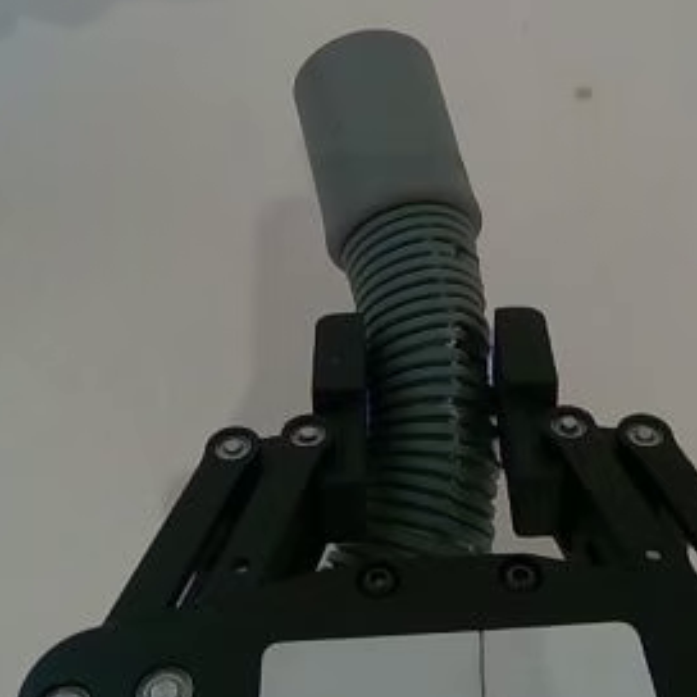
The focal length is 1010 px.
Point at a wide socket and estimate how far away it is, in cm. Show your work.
Location: (380, 139)
Opposite edges: (308, 158), (449, 119)
Apparent span = sqrt((449 - 308)**2 + (158 - 119)**2) = 146 px
True span ~ 2.8 cm
Distance from the camera = focal length * true span / apparent span = 1010 * 2.8 / 146 = 19.4 cm
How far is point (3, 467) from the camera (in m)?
0.24
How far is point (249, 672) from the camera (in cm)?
10.9
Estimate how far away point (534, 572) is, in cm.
12.2
